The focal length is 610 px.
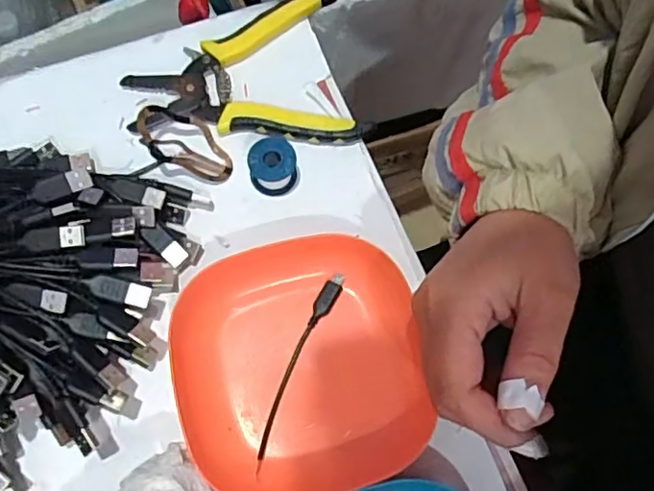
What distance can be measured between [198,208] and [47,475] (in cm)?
17.7

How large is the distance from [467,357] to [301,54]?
0.863 feet

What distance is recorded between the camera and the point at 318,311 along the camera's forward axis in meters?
0.366

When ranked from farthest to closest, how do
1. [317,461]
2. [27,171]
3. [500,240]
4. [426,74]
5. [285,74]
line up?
1. [426,74]
2. [285,74]
3. [27,171]
4. [317,461]
5. [500,240]

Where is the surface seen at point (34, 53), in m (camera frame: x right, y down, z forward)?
(-0.365, -0.239, 0.749)

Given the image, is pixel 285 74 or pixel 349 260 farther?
pixel 285 74

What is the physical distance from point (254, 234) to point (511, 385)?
193 millimetres

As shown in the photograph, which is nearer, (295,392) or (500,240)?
(500,240)

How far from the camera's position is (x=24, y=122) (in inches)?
15.69

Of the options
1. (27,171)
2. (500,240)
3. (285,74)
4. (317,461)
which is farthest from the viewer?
(285,74)

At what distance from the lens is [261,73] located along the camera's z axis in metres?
0.422

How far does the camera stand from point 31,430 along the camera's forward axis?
34.4cm

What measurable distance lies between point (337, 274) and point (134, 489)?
6.28 inches

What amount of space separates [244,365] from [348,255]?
0.294ft

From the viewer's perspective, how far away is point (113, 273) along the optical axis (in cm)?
34.1

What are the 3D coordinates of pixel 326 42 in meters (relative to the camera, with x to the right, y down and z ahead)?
(-0.001, -0.170, 0.508)

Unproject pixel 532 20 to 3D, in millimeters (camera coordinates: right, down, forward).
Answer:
(134, -147, 396)

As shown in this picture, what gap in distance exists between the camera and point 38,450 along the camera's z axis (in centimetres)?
34.0

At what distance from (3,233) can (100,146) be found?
0.299 feet

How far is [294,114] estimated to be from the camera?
40.1cm

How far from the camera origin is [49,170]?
37.7 centimetres

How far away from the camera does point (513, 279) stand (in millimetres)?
270

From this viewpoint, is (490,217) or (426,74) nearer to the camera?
(490,217)
